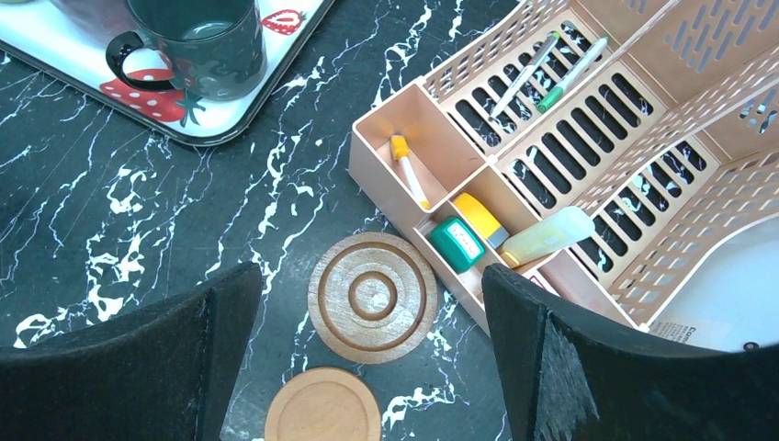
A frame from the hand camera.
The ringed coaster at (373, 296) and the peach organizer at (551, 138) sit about 24.1 cm from each other.
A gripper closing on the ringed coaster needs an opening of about 10.8 cm.
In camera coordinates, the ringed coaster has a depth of 33.8 cm.
